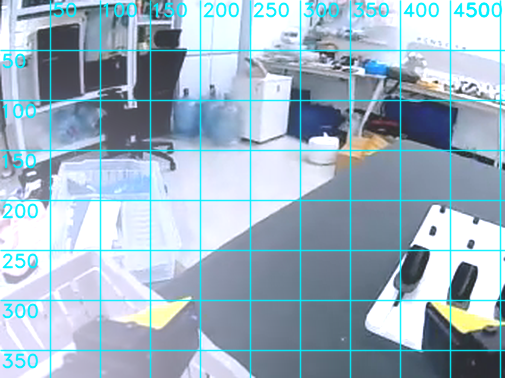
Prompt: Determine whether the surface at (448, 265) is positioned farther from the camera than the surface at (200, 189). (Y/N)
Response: N

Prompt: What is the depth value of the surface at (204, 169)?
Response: About 2.52 metres

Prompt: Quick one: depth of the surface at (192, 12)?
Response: About 2.89 metres

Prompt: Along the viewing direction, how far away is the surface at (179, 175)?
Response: About 2.41 metres

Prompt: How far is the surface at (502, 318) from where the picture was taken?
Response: About 0.22 metres

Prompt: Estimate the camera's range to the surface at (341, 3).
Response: About 3.09 metres

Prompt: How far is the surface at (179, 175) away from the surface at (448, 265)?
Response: About 2.23 metres

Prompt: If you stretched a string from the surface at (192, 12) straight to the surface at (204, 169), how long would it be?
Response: About 1.68 metres

